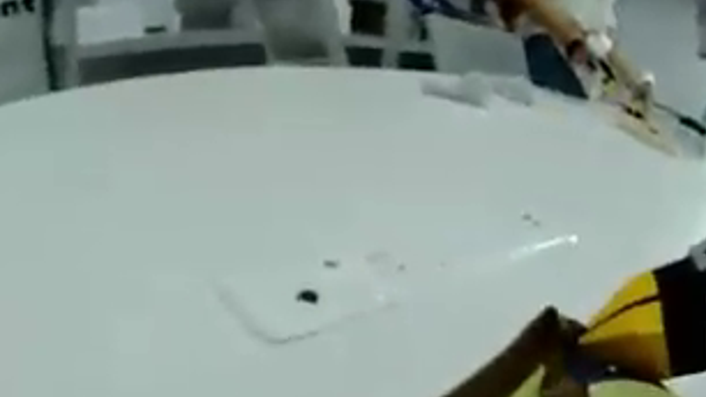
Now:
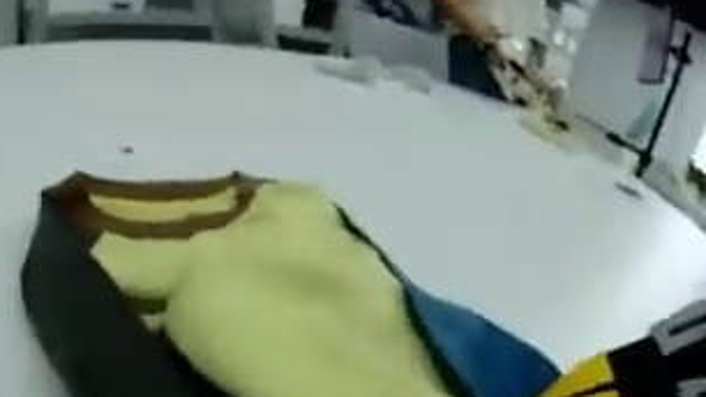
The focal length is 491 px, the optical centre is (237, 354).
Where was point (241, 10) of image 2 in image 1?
[295, 24]
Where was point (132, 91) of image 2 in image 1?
[235, 153]
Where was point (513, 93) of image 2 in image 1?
[600, 92]
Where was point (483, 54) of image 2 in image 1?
[566, 52]
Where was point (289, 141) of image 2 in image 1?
[489, 232]
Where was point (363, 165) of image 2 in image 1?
[581, 261]
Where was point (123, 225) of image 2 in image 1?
out of view
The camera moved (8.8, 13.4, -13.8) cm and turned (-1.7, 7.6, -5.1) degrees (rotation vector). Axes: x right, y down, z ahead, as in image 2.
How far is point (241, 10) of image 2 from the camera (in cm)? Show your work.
Match in image 1: (295, 24)
Lens distortion: too large to triangulate
Estimated depth ≈ 124.1 cm
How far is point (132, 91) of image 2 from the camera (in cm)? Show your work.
Match in image 1: (235, 153)
Lens distortion: too large to triangulate
Estimated depth ≈ 51.6 cm
